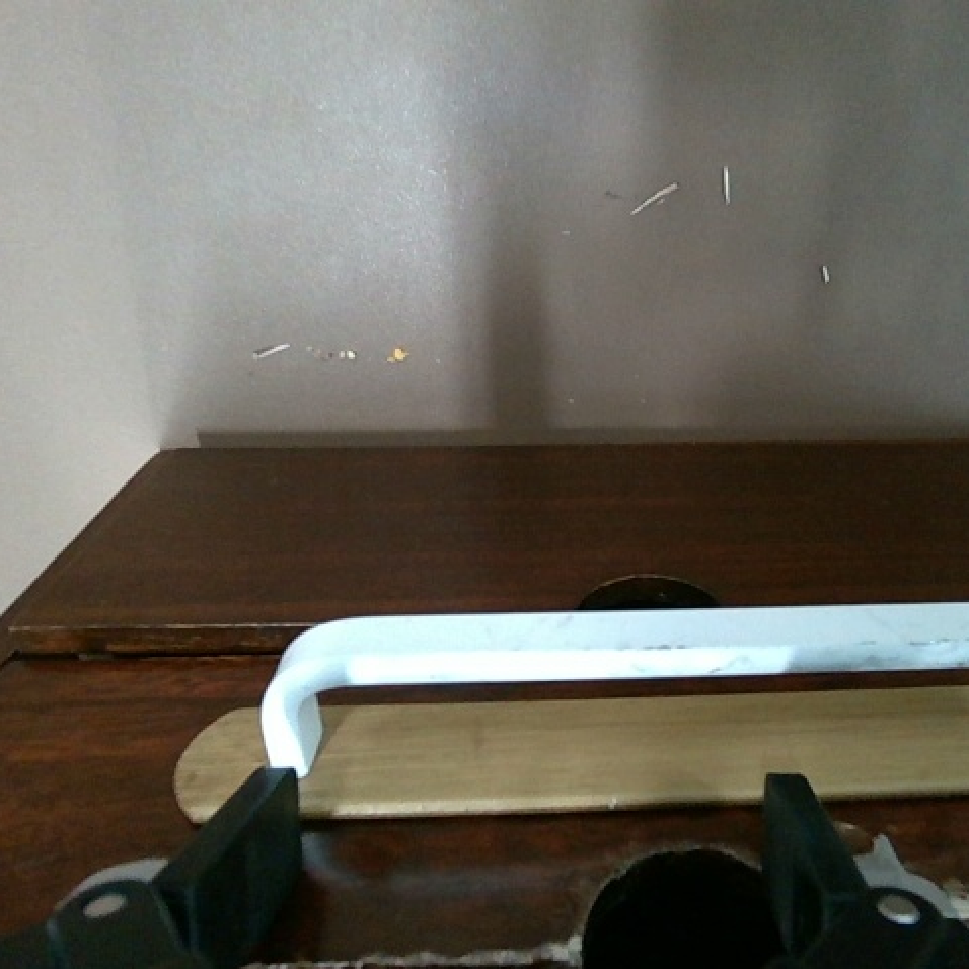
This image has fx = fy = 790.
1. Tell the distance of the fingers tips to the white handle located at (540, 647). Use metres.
About 0.038 metres.
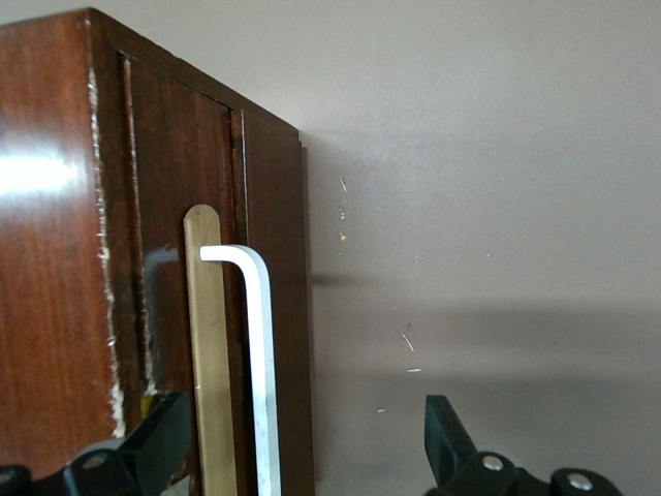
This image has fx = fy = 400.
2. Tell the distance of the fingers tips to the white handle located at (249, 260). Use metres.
About 0.071 metres.
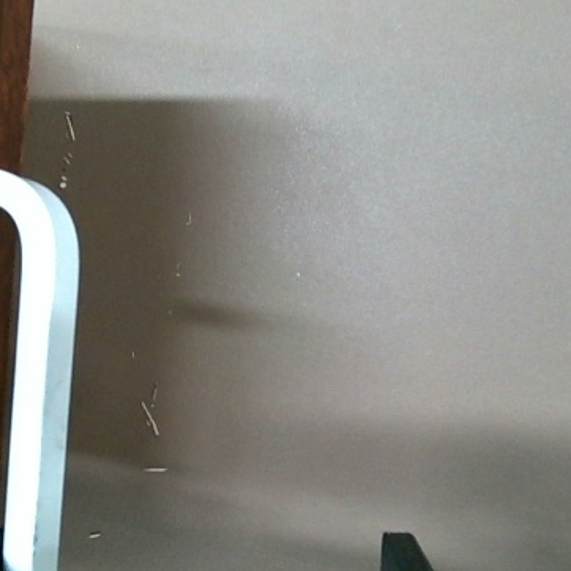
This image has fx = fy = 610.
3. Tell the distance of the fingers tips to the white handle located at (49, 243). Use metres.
About 0.090 metres.
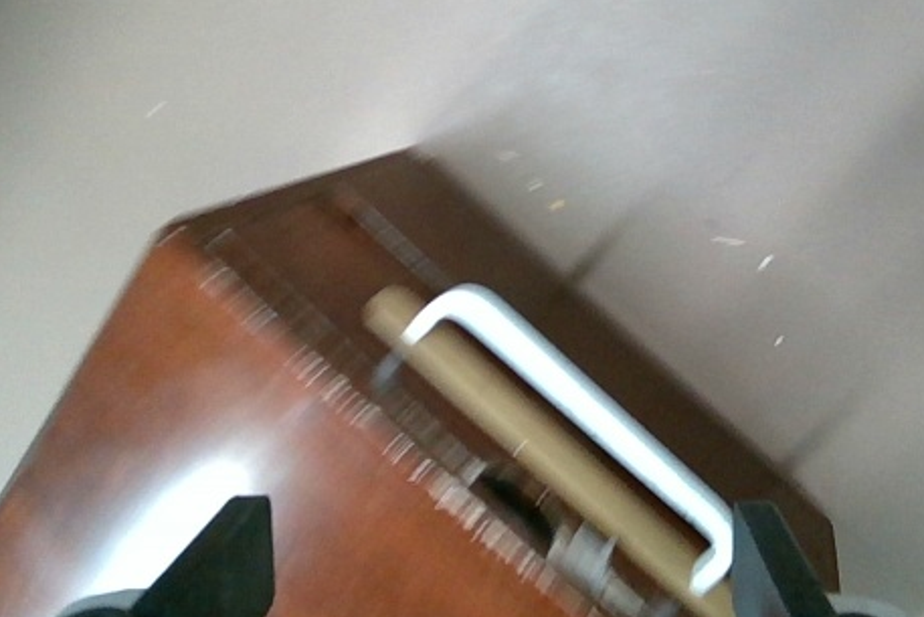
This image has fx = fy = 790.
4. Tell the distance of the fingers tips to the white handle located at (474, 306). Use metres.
About 0.164 metres.
